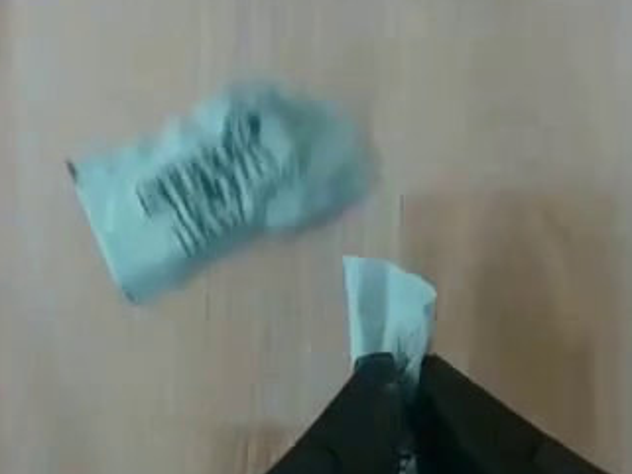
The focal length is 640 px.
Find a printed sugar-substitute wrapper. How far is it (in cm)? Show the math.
Pixel: (252, 168)
Edge pixels: (96, 237), (349, 122)
Span in pixels = sqrt((349 - 96)**2 + (237 - 122)**2) = 278 px
Physical span ~ 5.9 cm
Distance from the camera = focal length * physical span / span in pixels = 640 * 5.9 / 278 = 13.6 cm
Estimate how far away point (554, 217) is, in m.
0.129
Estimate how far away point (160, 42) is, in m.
0.139
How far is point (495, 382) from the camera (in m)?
0.130
